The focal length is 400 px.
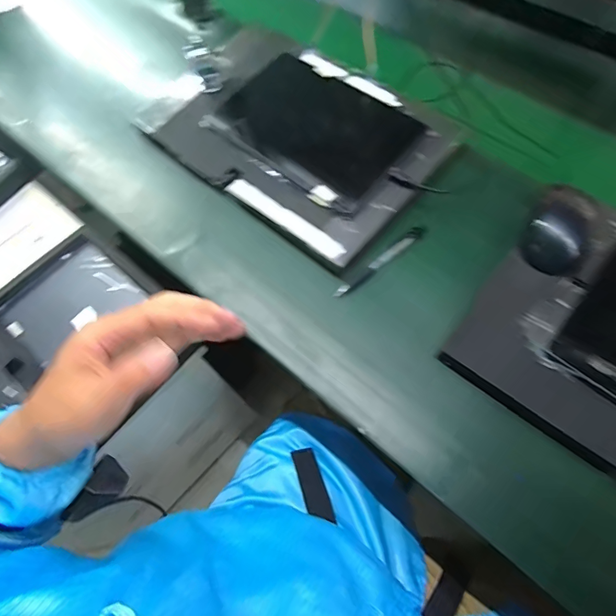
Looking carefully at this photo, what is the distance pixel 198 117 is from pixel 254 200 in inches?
6.79

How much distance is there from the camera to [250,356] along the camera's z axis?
82.7cm

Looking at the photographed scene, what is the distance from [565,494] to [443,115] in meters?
0.516

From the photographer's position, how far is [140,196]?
54.5cm

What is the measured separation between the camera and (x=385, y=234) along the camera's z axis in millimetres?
481

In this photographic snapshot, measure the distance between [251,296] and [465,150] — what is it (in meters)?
0.317

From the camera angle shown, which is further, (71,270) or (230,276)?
(71,270)

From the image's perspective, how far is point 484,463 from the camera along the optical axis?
607 millimetres

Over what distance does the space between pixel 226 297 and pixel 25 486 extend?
10.23 inches

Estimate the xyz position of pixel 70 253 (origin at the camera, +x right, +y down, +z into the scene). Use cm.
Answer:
(-37.5, -8.6, 62.9)

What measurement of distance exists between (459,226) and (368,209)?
0.359ft

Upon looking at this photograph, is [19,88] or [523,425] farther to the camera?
[19,88]

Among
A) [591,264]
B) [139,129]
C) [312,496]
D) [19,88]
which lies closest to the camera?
[591,264]

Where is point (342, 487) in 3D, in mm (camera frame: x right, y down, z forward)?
(45, 234, 525)

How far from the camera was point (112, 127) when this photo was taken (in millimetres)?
577

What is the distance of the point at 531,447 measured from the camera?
0.569 m

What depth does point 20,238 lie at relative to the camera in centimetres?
67.3

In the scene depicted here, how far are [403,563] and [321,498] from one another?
0.123 m

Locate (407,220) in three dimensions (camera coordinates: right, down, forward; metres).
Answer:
(0.122, -0.106, 0.488)

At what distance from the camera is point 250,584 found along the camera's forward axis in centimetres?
33.3

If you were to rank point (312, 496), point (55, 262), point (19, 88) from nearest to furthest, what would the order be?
point (312, 496) < point (55, 262) < point (19, 88)

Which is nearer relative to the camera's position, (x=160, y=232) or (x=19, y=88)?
(x=160, y=232)

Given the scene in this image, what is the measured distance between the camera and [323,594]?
356 mm
